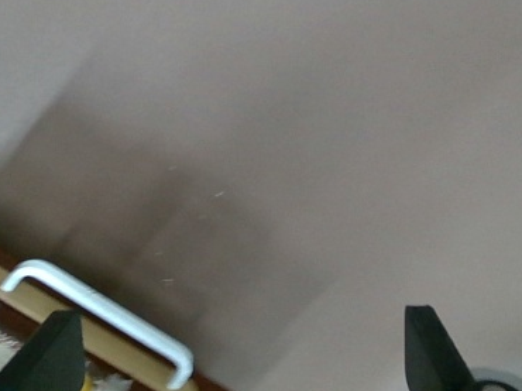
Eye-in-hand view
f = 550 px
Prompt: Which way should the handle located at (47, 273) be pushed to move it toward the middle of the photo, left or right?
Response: right

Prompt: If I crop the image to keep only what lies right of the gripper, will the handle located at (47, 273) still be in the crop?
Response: no

